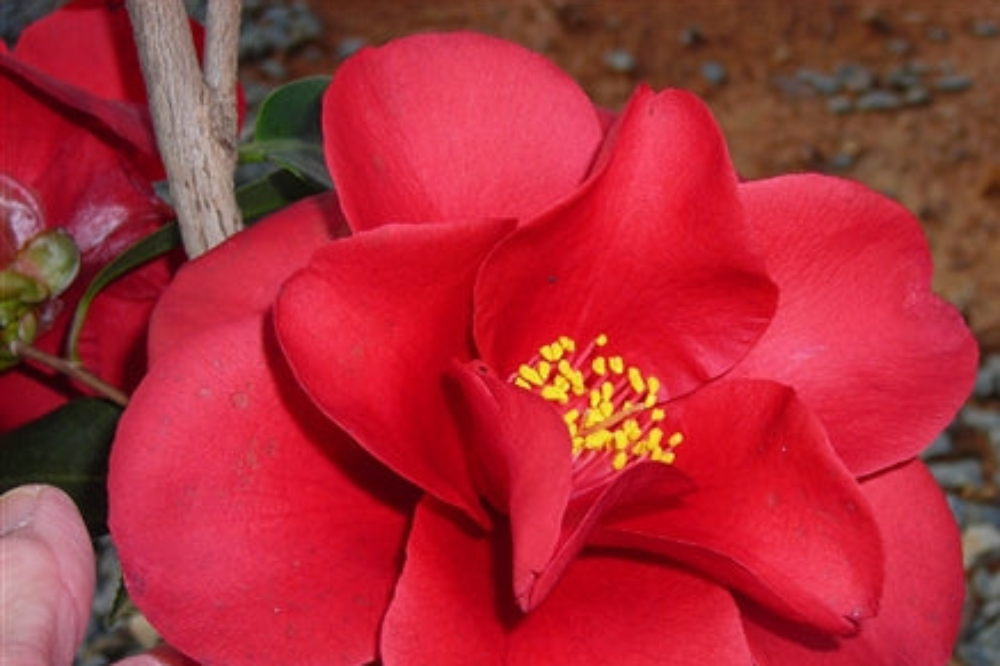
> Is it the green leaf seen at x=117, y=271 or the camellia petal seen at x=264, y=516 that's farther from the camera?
The green leaf.
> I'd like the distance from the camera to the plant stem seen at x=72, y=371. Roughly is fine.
34 cm.
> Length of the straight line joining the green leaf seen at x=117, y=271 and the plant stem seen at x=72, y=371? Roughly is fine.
2 cm.
